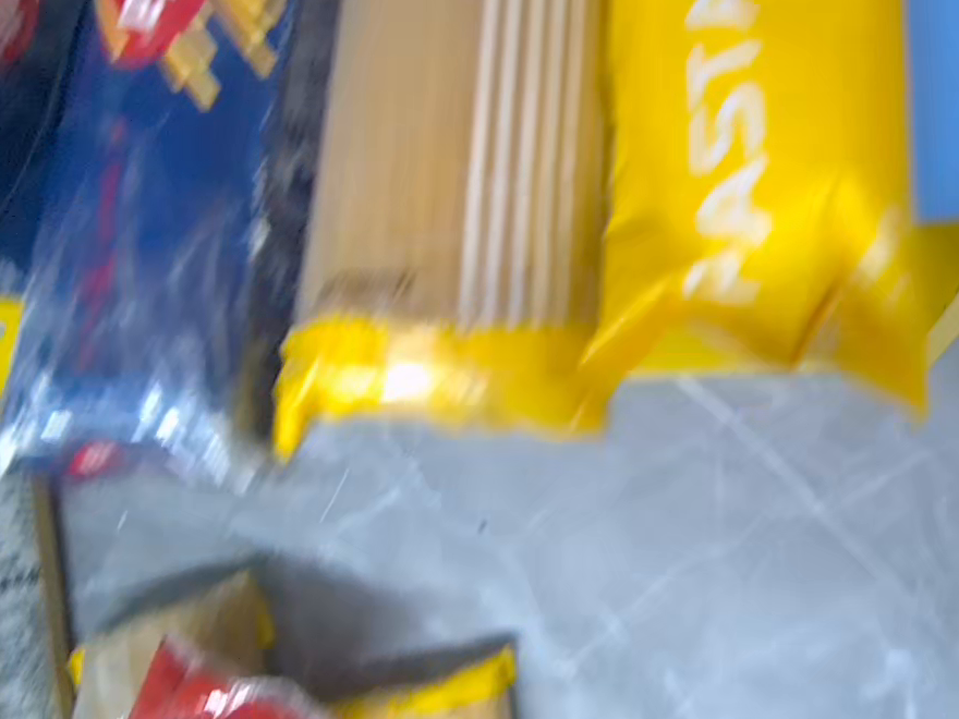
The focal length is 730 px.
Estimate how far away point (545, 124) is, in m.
0.176
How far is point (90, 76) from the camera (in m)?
0.186
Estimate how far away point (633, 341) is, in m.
0.149
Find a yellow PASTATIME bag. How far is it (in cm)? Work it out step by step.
Position in the image: (756, 17)
Edges: (610, 65), (905, 84)
Apparent size = sqrt((905 - 610)^2 + (84 - 65)^2) = 296 px
Actual size: about 6.5 cm
Depth = focal length * actual size / apparent size = 730 * 6.5 / 296 = 16.0 cm
